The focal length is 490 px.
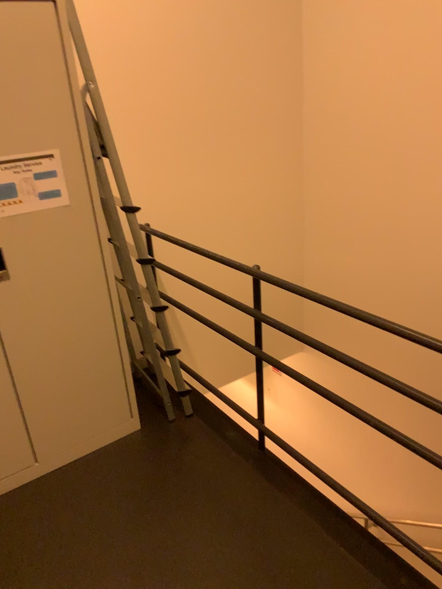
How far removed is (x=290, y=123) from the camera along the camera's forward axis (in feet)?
10.3

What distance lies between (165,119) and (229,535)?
6.65ft

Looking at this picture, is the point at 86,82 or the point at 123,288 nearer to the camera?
the point at 86,82

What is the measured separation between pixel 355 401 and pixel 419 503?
2.71 ft

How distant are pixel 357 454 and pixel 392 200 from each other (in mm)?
1886

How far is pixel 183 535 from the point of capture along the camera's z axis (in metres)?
1.85

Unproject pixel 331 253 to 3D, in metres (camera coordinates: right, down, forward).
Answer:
(0.73, -0.27, 3.25)

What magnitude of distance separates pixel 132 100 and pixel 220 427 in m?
1.70

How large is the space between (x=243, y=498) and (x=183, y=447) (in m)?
0.42

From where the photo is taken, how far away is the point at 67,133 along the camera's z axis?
1861 millimetres

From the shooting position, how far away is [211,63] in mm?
2682

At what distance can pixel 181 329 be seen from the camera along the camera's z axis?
3.16 metres

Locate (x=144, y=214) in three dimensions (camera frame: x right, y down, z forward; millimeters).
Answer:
(-426, -446, 2724)

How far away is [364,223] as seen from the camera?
9.69ft

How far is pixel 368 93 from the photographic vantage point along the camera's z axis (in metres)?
2.68

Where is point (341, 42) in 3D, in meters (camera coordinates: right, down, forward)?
(0.67, -1.41, 2.75)

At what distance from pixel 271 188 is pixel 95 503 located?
2.11m

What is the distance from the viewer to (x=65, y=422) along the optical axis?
221 cm

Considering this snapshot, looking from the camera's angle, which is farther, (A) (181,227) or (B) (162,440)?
(A) (181,227)

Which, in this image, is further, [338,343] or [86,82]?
[338,343]

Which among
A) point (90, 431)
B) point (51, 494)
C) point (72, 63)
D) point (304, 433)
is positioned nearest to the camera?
point (72, 63)

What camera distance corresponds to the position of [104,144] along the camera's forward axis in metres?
1.97

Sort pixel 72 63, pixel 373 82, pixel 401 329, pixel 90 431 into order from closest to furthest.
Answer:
1. pixel 401 329
2. pixel 72 63
3. pixel 90 431
4. pixel 373 82
